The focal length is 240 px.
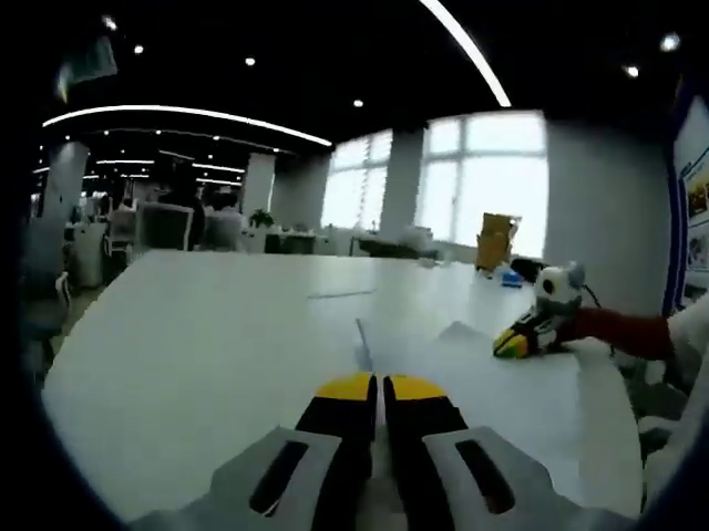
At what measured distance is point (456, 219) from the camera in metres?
2.732

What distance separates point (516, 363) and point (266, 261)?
80.6 centimetres

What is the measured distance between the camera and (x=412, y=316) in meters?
0.444

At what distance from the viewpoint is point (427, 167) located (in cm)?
301.6

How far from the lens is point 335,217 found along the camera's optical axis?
175.81 inches

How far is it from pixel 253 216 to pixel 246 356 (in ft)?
11.977

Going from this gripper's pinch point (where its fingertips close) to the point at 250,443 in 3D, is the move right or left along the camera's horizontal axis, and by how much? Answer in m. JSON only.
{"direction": "left", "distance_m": 0.083}

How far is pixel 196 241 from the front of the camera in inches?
56.15

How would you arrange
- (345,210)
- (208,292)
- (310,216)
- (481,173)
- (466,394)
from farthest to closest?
(310,216) → (345,210) → (481,173) → (208,292) → (466,394)

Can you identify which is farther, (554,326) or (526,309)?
(526,309)

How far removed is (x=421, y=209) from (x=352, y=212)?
4.771ft

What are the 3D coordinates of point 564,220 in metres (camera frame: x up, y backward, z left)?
(0.474, -1.790, -1.951)

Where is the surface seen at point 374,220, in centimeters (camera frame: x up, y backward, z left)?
(73.0, -367.1, 0.4)

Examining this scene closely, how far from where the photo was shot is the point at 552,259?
1905 mm

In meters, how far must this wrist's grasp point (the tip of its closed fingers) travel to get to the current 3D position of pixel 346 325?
0.237

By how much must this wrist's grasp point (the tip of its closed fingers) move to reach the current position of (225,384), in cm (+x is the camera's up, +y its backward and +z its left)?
(-5.6, -3.4, 13.3)

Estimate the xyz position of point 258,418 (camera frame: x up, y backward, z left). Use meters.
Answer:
(-0.117, -0.134, 0.089)

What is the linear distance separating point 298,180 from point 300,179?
0.143 metres

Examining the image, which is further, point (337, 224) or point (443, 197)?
point (337, 224)

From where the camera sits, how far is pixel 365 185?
3903 mm

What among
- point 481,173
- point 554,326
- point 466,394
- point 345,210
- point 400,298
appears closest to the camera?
point 466,394

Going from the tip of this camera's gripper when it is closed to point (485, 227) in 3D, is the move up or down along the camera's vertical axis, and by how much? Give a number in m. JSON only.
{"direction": "up", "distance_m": 0.349}

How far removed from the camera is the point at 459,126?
8.572 feet

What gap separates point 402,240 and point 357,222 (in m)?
1.450

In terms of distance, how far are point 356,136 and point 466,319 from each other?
4.561 meters

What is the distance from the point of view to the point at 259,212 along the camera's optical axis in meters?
3.264

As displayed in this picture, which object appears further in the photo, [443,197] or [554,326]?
[443,197]
